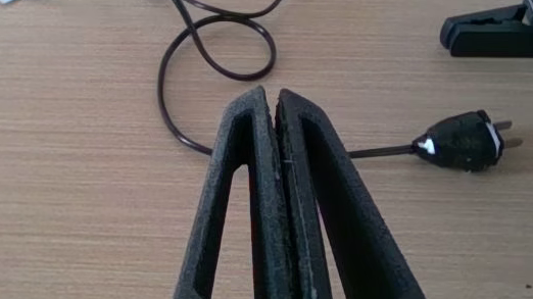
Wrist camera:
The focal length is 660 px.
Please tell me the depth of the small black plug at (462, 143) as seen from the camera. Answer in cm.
33.2 cm from the camera.
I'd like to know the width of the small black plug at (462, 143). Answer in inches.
Best guess: 1.2 in.
